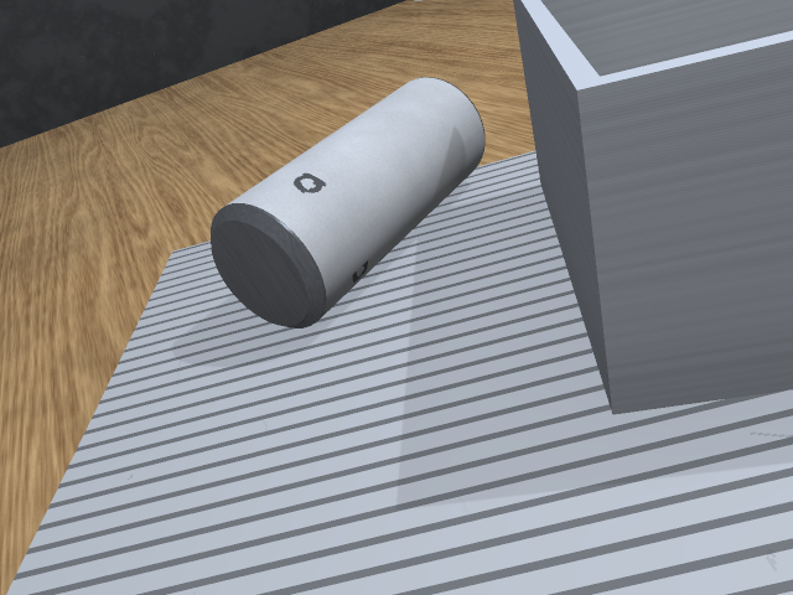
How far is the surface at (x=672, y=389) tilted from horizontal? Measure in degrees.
90
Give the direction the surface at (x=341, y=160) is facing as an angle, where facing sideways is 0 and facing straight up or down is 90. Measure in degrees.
61
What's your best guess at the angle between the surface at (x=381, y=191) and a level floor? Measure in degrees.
70
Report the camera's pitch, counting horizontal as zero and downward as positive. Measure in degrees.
31
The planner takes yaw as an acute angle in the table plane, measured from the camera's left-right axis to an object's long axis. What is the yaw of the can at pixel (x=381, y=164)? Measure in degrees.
57
